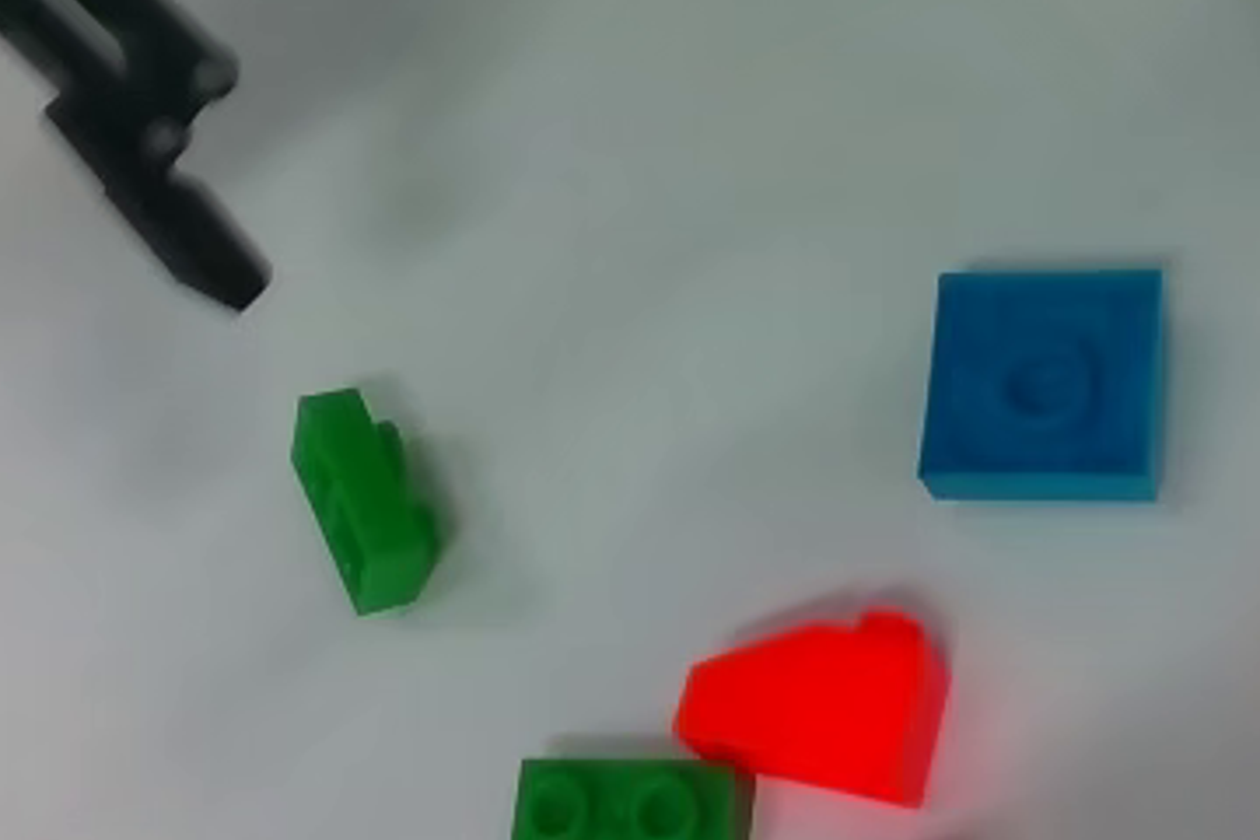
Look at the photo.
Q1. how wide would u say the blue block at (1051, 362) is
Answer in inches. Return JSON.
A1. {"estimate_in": 1.3}

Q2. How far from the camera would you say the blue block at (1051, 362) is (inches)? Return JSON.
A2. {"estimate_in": 11.7}

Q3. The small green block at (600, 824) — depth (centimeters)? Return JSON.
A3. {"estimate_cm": 28.7}

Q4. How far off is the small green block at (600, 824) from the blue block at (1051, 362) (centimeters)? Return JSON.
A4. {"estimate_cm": 8.9}

